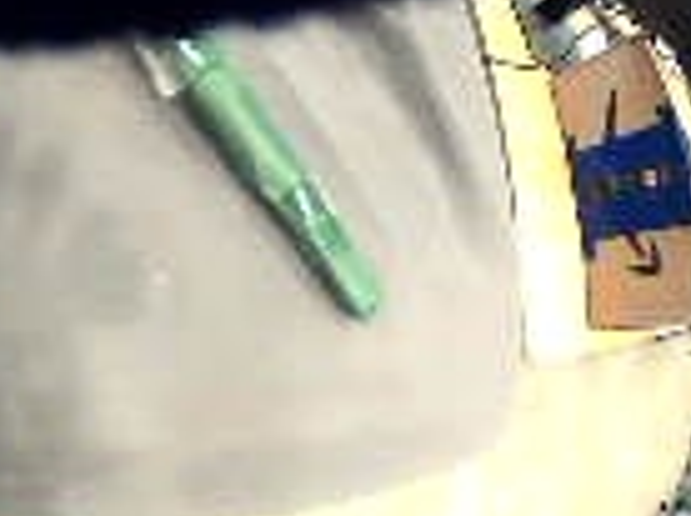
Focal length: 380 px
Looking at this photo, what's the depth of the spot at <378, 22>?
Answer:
about 30.6 centimetres
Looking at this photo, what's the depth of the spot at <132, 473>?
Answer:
about 16.1 centimetres
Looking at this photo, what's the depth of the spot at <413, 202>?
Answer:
about 29.6 centimetres
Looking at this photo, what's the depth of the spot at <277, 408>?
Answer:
about 21.3 centimetres
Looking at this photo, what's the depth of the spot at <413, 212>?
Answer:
about 29.5 centimetres
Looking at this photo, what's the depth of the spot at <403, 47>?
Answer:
about 31.5 centimetres
